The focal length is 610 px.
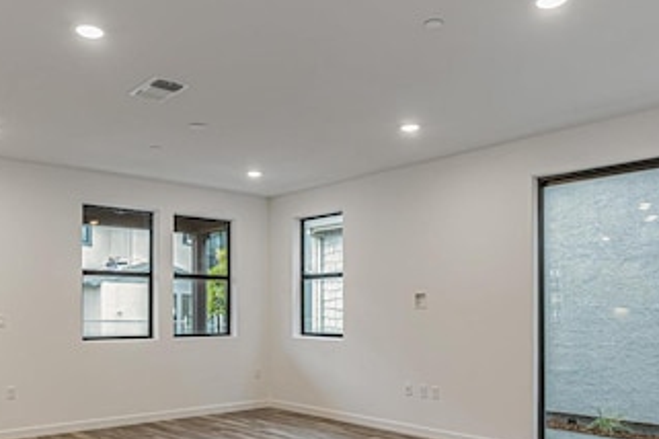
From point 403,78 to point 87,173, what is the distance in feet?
12.8

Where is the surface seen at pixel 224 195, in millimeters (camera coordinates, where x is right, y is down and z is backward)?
(-1313, -267, -7671)

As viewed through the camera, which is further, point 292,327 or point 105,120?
point 292,327

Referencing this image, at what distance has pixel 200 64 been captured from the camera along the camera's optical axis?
149 inches

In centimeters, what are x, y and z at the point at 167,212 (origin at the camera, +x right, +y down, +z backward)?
(-188, -6, -707)

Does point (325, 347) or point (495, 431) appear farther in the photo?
point (325, 347)

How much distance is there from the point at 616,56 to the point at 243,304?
5.12 metres

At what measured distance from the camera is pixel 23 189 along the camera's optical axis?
6061 mm

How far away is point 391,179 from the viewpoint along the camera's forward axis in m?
6.64

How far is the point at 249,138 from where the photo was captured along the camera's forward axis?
17.7 feet

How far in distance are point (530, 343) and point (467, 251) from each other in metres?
1.05

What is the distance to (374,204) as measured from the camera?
22.2ft

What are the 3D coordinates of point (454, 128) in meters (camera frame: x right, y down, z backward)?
(1.01, -0.72, -5.22)

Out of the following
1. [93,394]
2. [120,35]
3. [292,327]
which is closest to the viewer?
[120,35]

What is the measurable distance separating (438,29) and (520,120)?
188 centimetres

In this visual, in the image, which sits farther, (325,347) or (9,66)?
(325,347)

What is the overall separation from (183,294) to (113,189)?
147cm

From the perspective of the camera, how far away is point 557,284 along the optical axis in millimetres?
5339

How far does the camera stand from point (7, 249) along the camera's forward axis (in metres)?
5.87

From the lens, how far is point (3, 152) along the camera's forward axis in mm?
5783

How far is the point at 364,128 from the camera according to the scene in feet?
16.9

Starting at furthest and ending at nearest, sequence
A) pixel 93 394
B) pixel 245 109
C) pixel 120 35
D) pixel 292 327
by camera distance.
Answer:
pixel 292 327
pixel 93 394
pixel 245 109
pixel 120 35

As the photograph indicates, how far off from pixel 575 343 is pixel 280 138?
9.97ft
